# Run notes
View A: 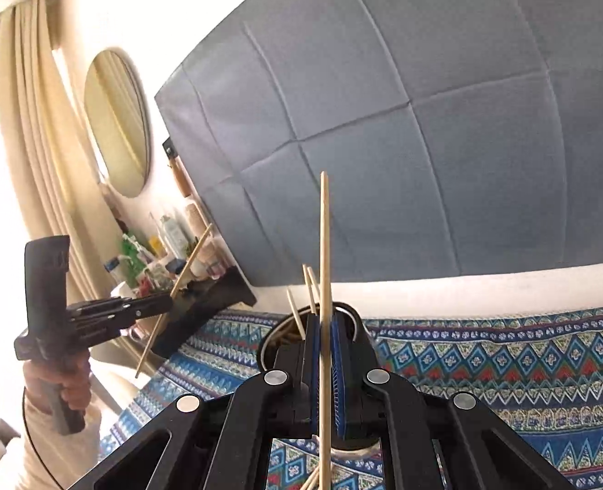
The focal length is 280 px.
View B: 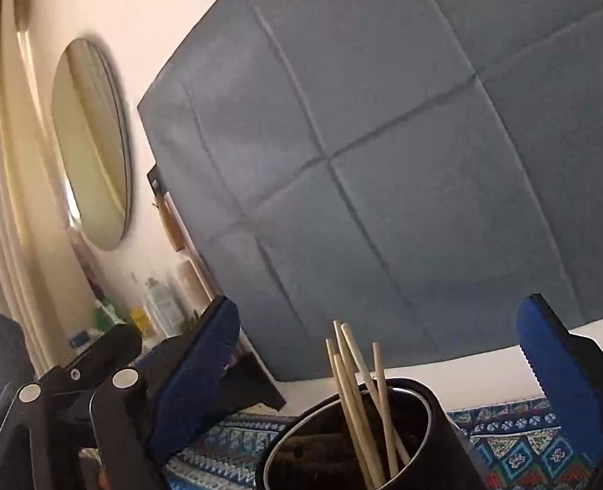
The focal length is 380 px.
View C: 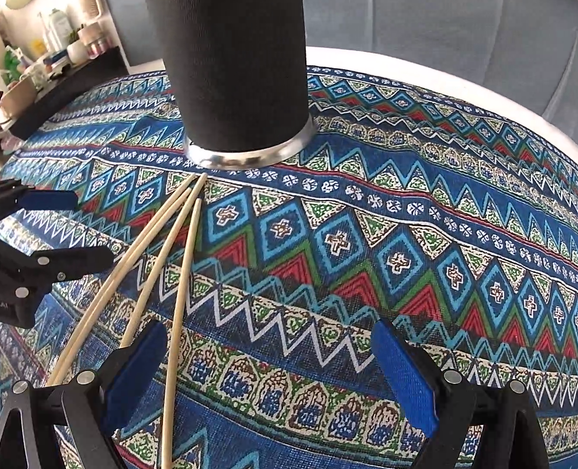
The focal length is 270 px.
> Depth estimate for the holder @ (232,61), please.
13.2 cm
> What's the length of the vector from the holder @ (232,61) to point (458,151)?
20.2 cm
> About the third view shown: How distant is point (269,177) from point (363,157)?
7.4 cm
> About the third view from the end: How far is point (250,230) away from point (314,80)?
39.5 cm
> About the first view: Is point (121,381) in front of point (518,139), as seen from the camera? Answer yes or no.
no
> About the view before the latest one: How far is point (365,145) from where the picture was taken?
42.2 cm
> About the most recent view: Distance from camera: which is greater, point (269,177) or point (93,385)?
point (269,177)
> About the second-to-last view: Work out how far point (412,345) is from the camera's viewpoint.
49.7 cm
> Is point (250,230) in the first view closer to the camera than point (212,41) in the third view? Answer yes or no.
no
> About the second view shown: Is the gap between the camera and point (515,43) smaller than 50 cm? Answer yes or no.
yes
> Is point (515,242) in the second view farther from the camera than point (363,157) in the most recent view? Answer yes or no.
yes
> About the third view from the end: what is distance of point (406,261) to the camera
48.9 cm
